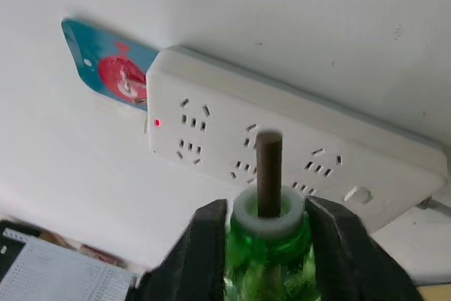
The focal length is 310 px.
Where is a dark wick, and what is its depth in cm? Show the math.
Pixel: (268, 172)
Edges: (269, 130), (269, 217)
Apparent size = 217 - 130 = 87 px
Real size ~ 2.5 cm
Depth = focal length * real size / apparent size = 310 * 2.5 / 87 = 8.9 cm
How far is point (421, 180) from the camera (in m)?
0.179
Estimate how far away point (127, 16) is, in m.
0.176
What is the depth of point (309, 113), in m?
0.168
